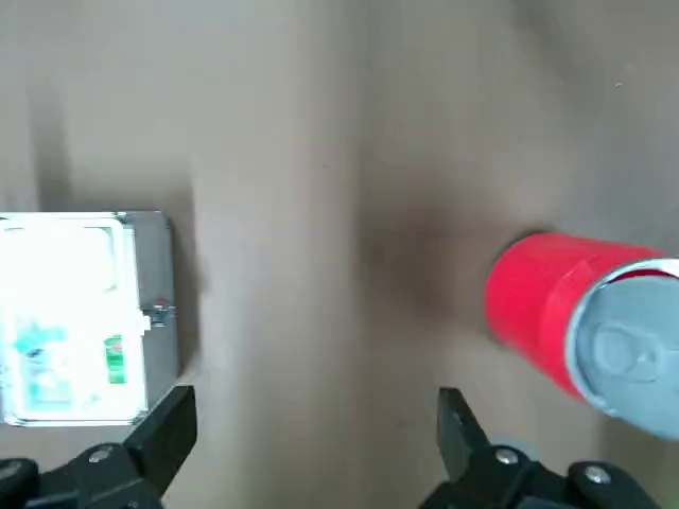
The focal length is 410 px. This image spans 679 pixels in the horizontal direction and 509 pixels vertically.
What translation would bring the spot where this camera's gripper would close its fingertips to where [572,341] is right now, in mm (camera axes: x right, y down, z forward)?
(232, 29, 241)

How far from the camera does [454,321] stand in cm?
60.1

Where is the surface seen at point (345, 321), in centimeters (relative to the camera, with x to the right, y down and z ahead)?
(0.6, 8.9, 59.7)

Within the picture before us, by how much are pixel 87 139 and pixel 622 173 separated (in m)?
0.75

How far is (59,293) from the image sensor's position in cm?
47.1

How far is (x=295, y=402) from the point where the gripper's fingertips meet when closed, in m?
0.49

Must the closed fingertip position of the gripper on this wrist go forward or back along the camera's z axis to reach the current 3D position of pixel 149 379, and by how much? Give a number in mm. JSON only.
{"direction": "forward", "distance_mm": 348}

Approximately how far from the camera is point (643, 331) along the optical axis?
14.81 inches

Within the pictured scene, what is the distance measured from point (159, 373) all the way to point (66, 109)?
0.38 meters

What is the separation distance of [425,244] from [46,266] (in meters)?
0.47

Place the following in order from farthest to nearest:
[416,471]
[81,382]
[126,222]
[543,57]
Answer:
1. [416,471]
2. [543,57]
3. [81,382]
4. [126,222]

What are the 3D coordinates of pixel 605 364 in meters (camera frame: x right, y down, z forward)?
(0.258, 0.102, 0.399)

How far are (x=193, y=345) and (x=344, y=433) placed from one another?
0.852ft

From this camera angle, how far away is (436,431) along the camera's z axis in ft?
2.04

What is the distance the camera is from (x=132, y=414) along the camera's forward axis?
48.7 cm

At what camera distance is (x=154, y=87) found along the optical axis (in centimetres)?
55.0

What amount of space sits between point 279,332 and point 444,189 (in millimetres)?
311

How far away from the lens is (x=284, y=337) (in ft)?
1.96

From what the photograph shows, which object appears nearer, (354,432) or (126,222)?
(126,222)

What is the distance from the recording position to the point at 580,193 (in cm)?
58.1

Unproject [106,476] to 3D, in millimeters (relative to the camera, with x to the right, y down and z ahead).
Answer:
(-52, 48, 90)

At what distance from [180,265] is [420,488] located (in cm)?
49.5

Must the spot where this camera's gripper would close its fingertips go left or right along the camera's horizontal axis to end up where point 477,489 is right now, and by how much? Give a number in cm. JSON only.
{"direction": "right", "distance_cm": 3.4}

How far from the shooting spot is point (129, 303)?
46.9 cm

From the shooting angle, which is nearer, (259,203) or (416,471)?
(259,203)

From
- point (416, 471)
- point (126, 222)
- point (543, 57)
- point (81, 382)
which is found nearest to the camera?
point (126, 222)

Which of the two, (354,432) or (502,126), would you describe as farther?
(354,432)
